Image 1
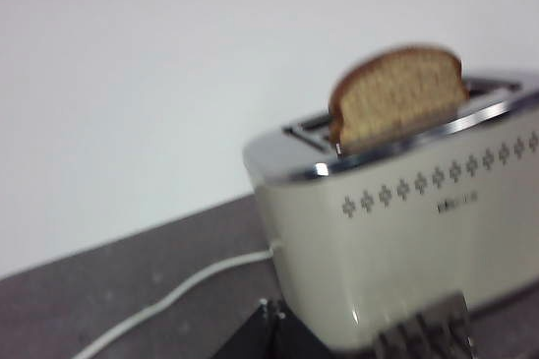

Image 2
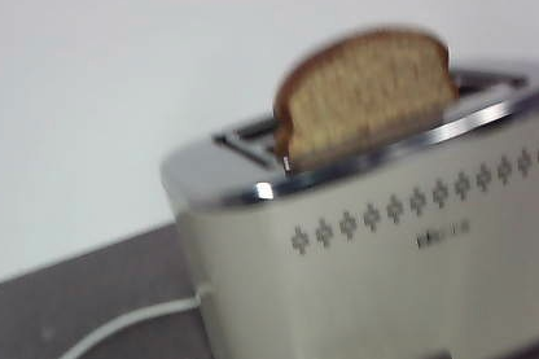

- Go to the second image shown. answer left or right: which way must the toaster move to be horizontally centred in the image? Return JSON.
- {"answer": "left"}
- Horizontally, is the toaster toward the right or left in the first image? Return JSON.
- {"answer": "right"}
